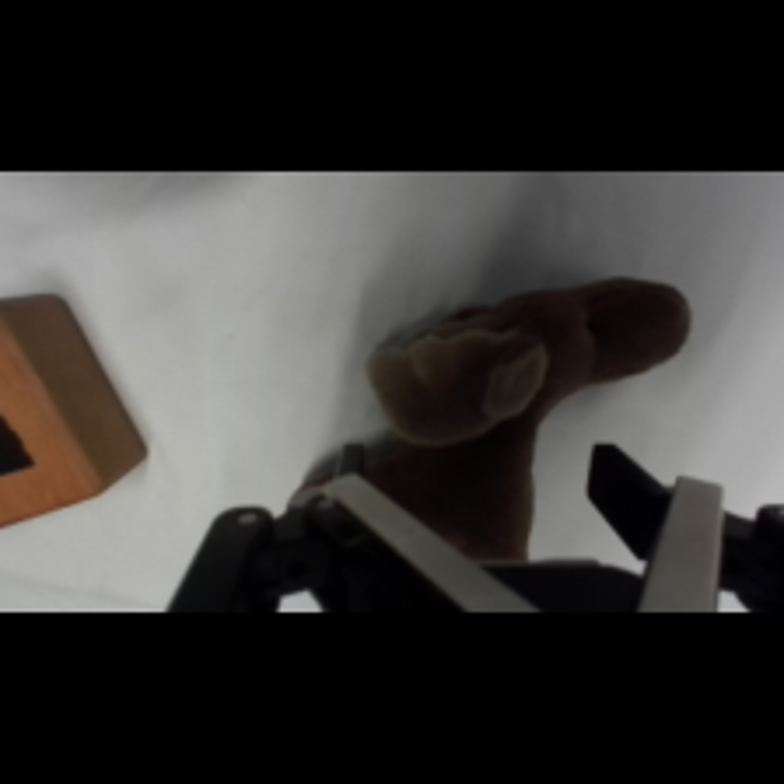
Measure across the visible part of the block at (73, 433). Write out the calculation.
Real size ≈ 8.3 cm
Edges: (73, 313), (73, 502)
Size in pixels = 502 - 313 = 189 px
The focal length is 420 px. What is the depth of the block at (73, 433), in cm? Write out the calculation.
Distance = focal length · real size / size in pixels = 420 · 8.3 / 189 = 18.4 cm
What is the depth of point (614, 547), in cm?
21.5
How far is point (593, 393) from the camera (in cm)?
19.3
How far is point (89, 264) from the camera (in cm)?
18.4
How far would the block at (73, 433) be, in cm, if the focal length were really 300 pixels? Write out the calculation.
Distance = focal length · real size / size in pixels = 300 · 8.3 / 189 = 13.2 cm
